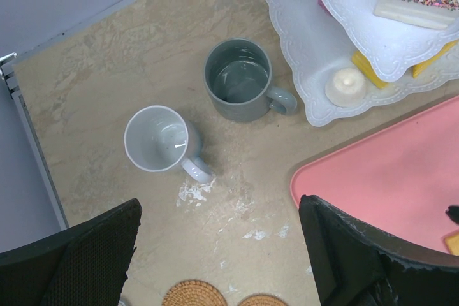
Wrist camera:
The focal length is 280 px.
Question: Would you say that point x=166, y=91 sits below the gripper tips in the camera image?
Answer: No

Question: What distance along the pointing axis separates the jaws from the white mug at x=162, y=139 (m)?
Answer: 0.231 m

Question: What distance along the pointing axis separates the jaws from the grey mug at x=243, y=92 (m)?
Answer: 0.278 m

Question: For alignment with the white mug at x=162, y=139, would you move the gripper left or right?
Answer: Left

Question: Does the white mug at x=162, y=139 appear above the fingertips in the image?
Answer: Yes

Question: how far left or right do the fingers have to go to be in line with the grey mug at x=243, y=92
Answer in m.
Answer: Right 0.015 m

